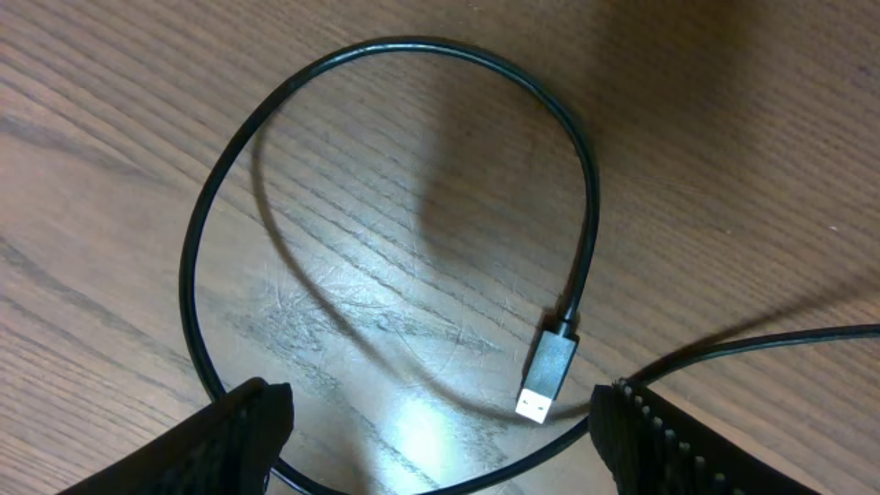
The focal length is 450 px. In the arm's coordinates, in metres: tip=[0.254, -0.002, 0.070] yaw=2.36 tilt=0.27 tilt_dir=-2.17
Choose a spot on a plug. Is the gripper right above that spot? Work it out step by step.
Plug: at (557, 345)
Spot straight below the gripper: (451, 295)
Error right in the picture ≈ 0.040 m
Error up in the picture ≈ -0.018 m
Picture right, in the arm's axes = (cos(yaw), sin(yaw)) = (cos(2.36), sin(2.36)) = (-0.710, 0.704)
Picture up, in the arm's axes = (-sin(yaw), cos(yaw)) = (-0.704, -0.710)
Move = error right × picture right + error up × picture up = 0.040 × (-0.710, 0.704) + (-0.018) × (-0.704, -0.710) = (-0.016, 0.041) m
Target = tip + move = (0.254, -0.002) + (-0.016, 0.041) = (0.238, 0.039) m
Distance to move = √((-0.016)² + 0.041²) = 0.044 m
Lined up (within 0.02 m)? 0.044 ≥ 0.02, so no
